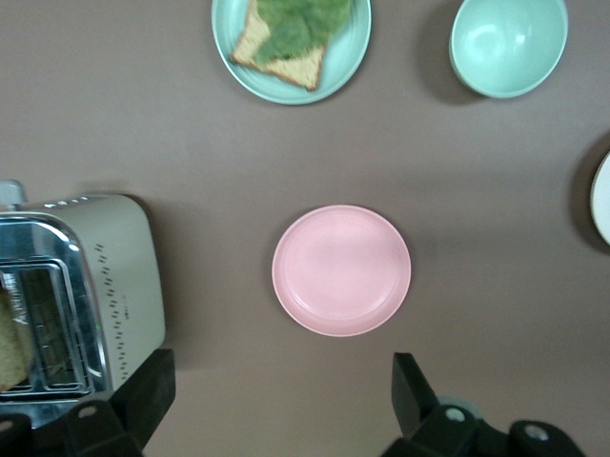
The pink plate at (x=342, y=271) — how far ahead of the fingertips along the approach axis in meters?
Answer: 0.389 m
To get my fingers lined up with the pink plate at (x=342, y=271), which way and how far do I move sideways in meters?
Answer: 0.062 m right
